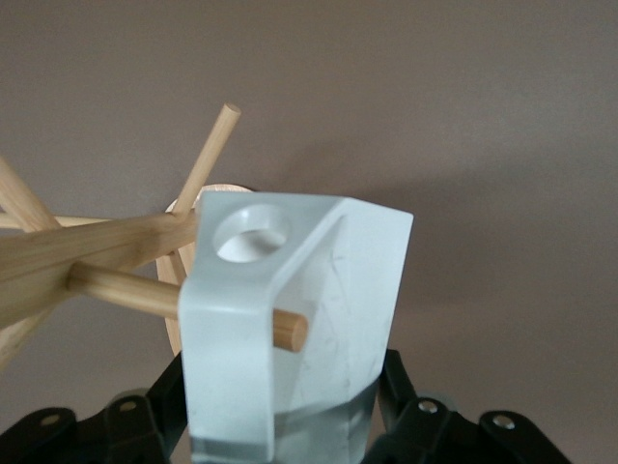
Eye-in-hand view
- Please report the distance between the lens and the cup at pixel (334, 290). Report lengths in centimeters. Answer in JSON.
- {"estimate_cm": 11.2}
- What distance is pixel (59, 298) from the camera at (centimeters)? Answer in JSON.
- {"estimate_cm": 11.0}
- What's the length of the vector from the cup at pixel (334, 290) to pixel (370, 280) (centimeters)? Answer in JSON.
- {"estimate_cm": 1.8}
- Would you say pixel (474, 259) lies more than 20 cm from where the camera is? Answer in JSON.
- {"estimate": true}
